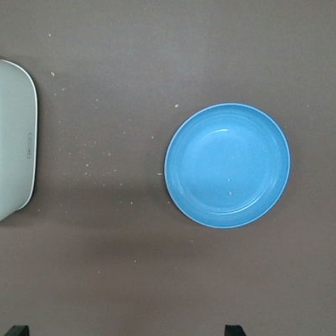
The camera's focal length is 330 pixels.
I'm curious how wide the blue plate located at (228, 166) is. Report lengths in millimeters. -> Best guess: 199 millimeters.
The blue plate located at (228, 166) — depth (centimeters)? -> Close to 53.8 centimeters.
